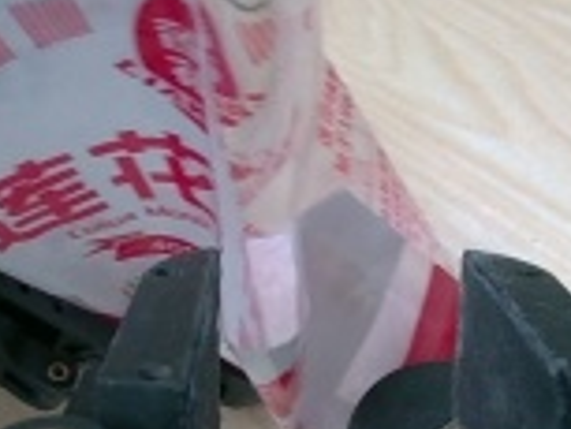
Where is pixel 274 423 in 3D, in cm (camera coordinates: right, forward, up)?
(-0.4, 25.2, -6.6)

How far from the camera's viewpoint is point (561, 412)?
0.073 meters

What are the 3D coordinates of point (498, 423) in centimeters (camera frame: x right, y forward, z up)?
(2.4, 9.0, -2.3)

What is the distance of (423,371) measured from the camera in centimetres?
16.0

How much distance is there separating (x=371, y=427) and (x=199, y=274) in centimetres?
7.2

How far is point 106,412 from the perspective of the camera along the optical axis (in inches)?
2.87

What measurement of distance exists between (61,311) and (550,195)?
16.5cm

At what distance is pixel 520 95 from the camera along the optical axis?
305 mm

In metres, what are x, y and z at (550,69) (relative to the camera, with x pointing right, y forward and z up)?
(0.099, 0.308, 0.054)

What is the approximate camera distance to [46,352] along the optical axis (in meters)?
0.209

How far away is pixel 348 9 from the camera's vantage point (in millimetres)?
357

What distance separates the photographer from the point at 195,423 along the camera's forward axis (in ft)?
0.251

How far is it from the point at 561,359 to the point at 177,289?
0.043 metres

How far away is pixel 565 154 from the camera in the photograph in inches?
11.17

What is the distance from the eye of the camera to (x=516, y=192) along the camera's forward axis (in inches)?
11.01
